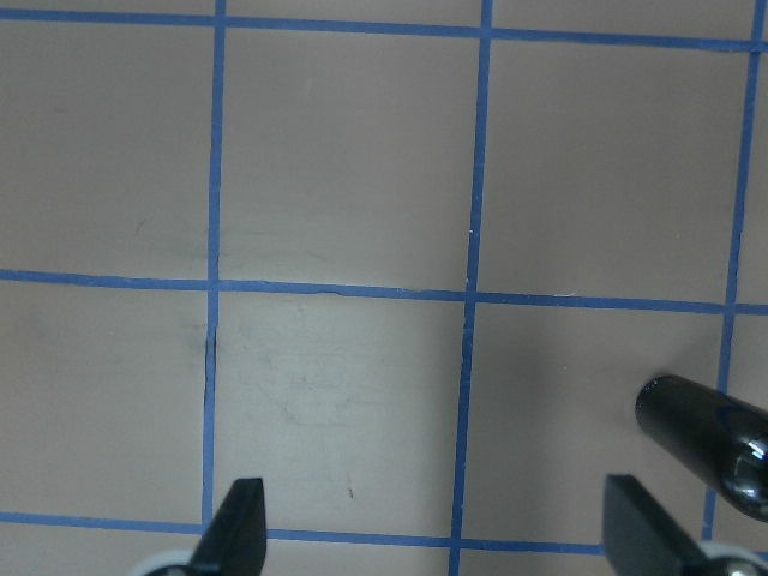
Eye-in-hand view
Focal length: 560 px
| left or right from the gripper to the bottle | right |
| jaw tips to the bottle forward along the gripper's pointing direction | 23.3 cm |
